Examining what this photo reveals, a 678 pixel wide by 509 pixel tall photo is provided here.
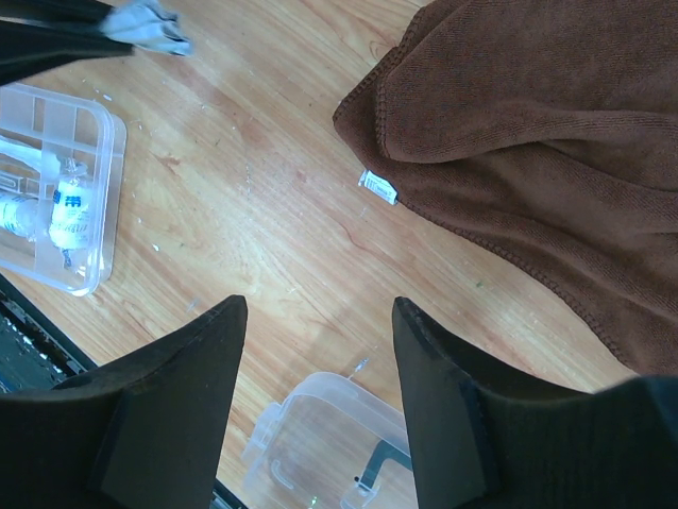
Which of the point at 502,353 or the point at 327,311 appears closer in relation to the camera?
the point at 502,353

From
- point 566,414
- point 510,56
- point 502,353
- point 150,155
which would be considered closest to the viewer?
point 566,414

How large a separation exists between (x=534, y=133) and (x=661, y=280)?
0.348ft

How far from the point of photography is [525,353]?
0.275m

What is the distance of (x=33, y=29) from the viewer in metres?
0.179

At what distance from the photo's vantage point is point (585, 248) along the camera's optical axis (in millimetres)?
232

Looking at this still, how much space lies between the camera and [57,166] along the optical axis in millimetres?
327

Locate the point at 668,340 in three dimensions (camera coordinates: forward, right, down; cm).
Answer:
(23.3, 18.7, 4.9)

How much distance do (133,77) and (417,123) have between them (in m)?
0.230

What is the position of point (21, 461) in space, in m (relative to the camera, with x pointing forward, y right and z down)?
(0.049, -0.038, 0.025)

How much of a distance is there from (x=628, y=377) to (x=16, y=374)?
0.533 metres

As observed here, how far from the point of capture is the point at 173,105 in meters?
0.312

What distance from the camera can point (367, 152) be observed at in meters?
0.266

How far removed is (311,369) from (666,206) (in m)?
0.245

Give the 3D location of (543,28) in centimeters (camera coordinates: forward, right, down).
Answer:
(22.0, 11.0, -12.2)

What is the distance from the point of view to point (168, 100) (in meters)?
0.313

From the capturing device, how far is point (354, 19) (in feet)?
0.875

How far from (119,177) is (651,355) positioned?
39.4cm

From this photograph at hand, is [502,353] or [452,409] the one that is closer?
[452,409]

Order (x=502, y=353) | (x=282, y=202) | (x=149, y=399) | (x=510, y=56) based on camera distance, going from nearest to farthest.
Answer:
(x=149, y=399) < (x=510, y=56) < (x=502, y=353) < (x=282, y=202)

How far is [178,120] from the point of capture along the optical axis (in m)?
0.314

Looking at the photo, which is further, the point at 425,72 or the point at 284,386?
the point at 284,386
